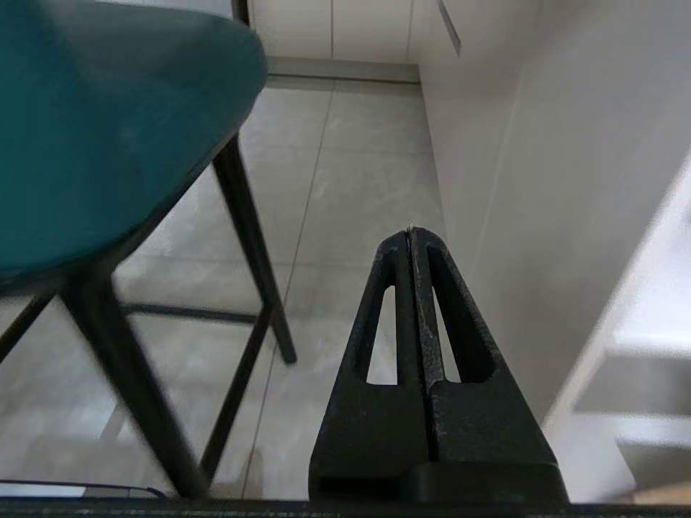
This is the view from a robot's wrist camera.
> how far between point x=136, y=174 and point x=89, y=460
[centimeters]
Around 64.3 centimeters.
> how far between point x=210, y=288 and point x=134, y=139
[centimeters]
Around 78.5 centimeters.
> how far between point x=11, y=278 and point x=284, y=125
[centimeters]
Around 146.4 centimeters.
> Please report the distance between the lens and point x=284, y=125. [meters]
Around 1.672 meters.
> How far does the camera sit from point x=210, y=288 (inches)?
Around 41.7 inches.
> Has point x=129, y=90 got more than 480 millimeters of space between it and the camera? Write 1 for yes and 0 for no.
0
